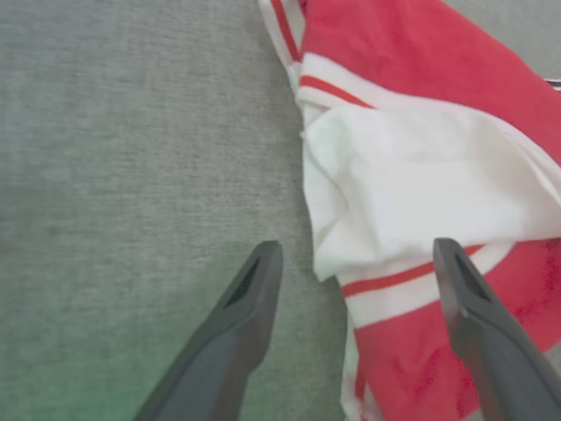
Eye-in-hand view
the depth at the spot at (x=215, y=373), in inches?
around 2.8 in
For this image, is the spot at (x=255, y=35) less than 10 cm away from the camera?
no
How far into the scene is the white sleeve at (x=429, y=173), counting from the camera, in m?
around 0.122 m
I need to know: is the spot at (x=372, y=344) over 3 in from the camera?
yes
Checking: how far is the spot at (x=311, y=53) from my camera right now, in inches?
around 5.1 in
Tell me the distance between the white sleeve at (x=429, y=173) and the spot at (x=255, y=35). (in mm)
around 89 mm
